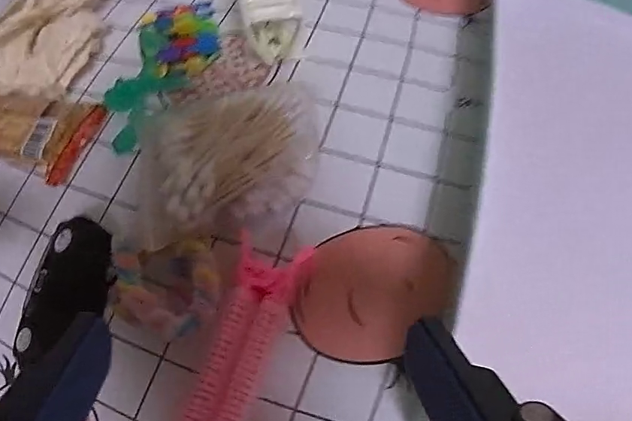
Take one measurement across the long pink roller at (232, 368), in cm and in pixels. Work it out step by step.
True size ≈ 2.1 cm
Edge pixels: (206, 358), (260, 379)
Apparent size = sqrt((260 - 206)^2 + (379 - 358)^2) = 58 px
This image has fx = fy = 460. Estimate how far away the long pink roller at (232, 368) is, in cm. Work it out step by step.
Distance = focal length * true size / apparent size = 460 * 2.1 / 58 = 16.7 cm
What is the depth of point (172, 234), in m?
0.174
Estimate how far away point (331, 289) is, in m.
0.190
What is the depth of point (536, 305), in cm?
16.8
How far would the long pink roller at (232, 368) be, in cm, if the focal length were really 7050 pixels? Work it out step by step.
Distance = focal length * true size / apparent size = 7050 * 2.1 / 58 = 255.3 cm
